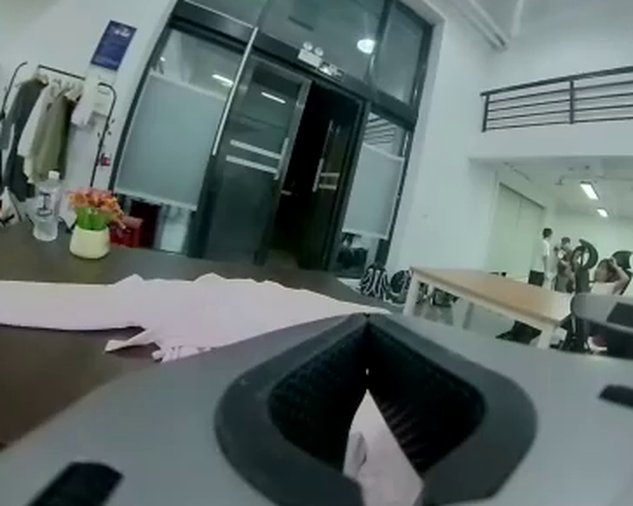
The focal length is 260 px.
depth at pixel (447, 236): 3.9 m
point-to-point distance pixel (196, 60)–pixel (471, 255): 5.1 m
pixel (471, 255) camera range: 4.3 m
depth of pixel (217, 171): 2.7 m
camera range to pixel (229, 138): 2.6 m
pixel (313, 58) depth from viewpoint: 2.5 m
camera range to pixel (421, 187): 3.4 m
